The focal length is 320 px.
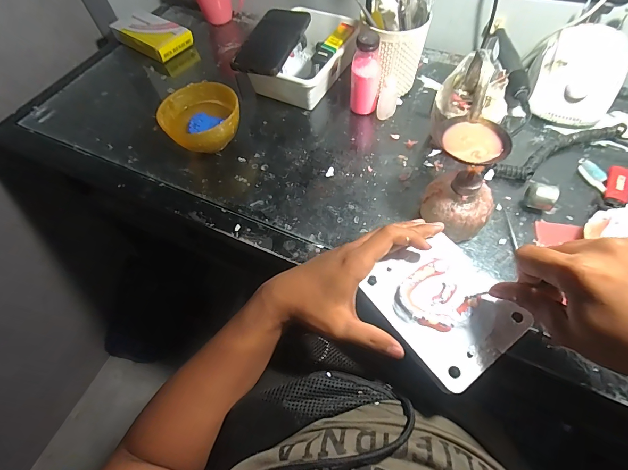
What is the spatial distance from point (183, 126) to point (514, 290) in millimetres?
449

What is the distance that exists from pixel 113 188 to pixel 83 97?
285mm

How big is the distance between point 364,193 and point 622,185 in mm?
310

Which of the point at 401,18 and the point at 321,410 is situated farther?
the point at 401,18

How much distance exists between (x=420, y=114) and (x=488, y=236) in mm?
223

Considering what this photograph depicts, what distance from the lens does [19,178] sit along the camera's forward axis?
24.85 inches

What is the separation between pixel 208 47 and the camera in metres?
0.664

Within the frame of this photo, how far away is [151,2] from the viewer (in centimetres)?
70.6

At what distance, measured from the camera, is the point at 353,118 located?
1.683 ft

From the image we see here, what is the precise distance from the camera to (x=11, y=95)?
0.577 m

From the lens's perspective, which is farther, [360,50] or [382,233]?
[360,50]

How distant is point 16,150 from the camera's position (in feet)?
1.886

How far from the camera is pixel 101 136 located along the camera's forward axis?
508mm

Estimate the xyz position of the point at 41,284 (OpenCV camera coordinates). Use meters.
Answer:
(-0.706, 0.129, 0.834)

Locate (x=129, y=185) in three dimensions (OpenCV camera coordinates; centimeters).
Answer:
(-47.4, -12.7, 82.3)

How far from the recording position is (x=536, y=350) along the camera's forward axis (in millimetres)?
321

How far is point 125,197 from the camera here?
2.731 ft

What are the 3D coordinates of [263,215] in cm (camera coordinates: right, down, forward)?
(-6.6, -2.6, 42.3)

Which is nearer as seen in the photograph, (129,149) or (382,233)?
(382,233)

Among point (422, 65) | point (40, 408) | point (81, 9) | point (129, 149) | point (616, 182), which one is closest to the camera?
point (616, 182)

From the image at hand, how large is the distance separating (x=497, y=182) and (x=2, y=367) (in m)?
1.183

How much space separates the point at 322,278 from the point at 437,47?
513 mm

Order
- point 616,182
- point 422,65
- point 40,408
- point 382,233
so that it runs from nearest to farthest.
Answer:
point 382,233 < point 616,182 < point 422,65 < point 40,408
